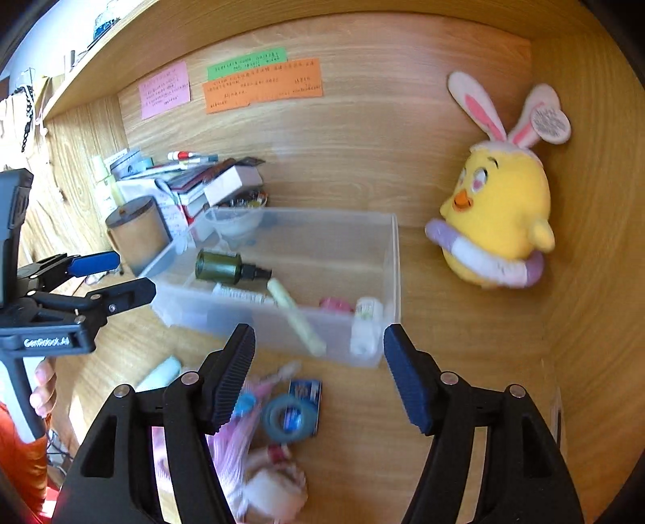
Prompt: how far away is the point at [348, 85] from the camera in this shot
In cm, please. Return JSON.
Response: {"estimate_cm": 27.9}

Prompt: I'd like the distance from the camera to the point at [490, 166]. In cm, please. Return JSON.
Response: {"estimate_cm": 20.1}

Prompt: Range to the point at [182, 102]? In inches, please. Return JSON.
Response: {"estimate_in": 13.1}

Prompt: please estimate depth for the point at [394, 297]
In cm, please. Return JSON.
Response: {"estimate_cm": 18.0}

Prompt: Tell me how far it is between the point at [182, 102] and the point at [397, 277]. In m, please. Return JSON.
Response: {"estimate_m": 0.463}

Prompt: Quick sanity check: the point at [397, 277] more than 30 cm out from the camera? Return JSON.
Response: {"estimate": false}

